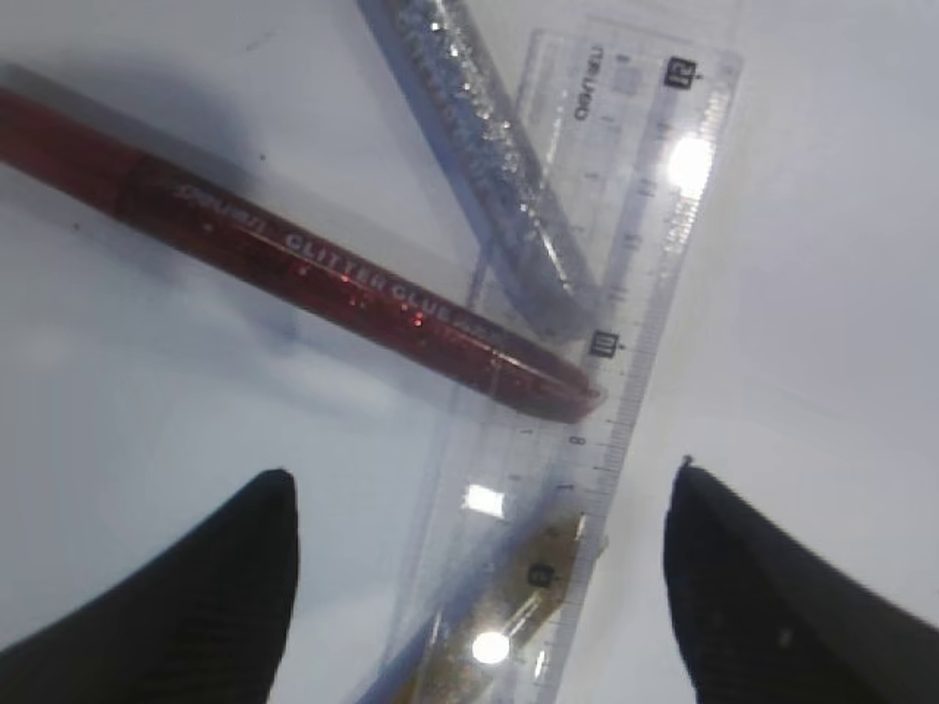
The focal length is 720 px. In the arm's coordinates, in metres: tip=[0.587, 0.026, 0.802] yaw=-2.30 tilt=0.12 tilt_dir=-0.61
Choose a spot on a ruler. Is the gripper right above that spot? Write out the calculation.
Ruler: pixel (624, 106)
Going straight down, the gripper lands at: (484, 445)
Gap right in the picture ≈ 0.025 m
Gap up in the picture ≈ 0.068 m
Picture right, in the arm's axes = (cos(yaw), sin(yaw)) = (cos(-2.30), sin(-2.30)) = (-0.666, -0.746)
Picture up, in the arm's axes = (-sin(yaw), cos(yaw)) = (0.746, -0.666)
Move = gap right * picture right + gap up * picture up = 0.025 * (-0.666, -0.746) + 0.068 * (0.746, -0.666) = (0.034, -0.064) m
New position = tip + move = (0.587, 0.026) + (0.034, -0.064) = (0.621, -0.038) m
Distance to move = sqrt(0.034^2 + (-0.064)^2) = 0.072 m
Lined up (within 0.02 m)? 0.072 >= 0.02, so no
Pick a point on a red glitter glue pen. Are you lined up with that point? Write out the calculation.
Red glitter glue pen: pixel (135, 187)
Going straight down, the gripper lands at: (484, 445)
Gap right in the picture ≈ -0.062 m
Gap up in the picture ≈ 0.053 m
Picture right, in the arm's axes = (cos(yaw), sin(yaw)) = (cos(-2.30), sin(-2.30)) = (-0.666, -0.746)
Picture up, in the arm's axes = (-sin(yaw), cos(yaw)) = (0.746, -0.666)
Move = gap right * picture right + gap up * picture up = -0.062 * (-0.666, -0.746) + 0.053 * (0.746, -0.666) = (0.081, 0.011) m
New position = tip + move = (0.587, 0.026) + (0.081, 0.011) = (0.668, 0.037) m
Distance to move = sqrt(0.081^2 + 0.011^2) = 0.082 m
Lined up (within 0.02 m)? 0.082 >= 0.02, so no
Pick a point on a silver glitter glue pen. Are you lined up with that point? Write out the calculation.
Silver glitter glue pen: pixel (429, 37)
Going straight down, the gripper lands at: (484, 445)
Gap right in the picture ≈ -0.010 m
Gap up in the picture ≈ 0.079 m
Picture right, in the arm's axes = (cos(yaw), sin(yaw)) = (cos(-2.30), sin(-2.30)) = (-0.666, -0.746)
Picture up, in the arm's axes = (-sin(yaw), cos(yaw)) = (0.746, -0.666)
Move = gap right * picture right + gap up * picture up = -0.010 * (-0.666, -0.746) + 0.079 * (0.746, -0.666) = (0.066, -0.045) m
New position = tip + move = (0.587, 0.026) + (0.066, -0.045) = (0.653, -0.019) m
Distance to move = sqrt(0.066^2 + (-0.045)^2) = 0.080 m
Lined up (within 0.02 m)? 0.080 >= 0.02, so no
